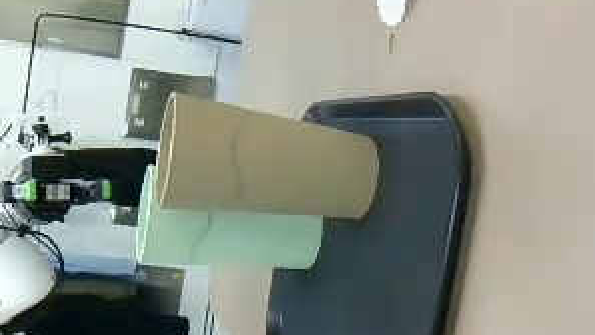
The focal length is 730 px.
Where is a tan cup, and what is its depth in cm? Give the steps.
Location: (227, 159)
Endpoints: (265, 211), (271, 115)
Apparent size = sqrt((271 - 265)^2 + (211 - 115)^2) = 96 px
Real size: about 7.0 cm
Distance = focal length * real size / apparent size = 730 * 7.0 / 96 = 53.2 cm
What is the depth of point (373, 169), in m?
0.532
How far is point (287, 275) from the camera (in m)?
0.728
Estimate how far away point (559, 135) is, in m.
0.324
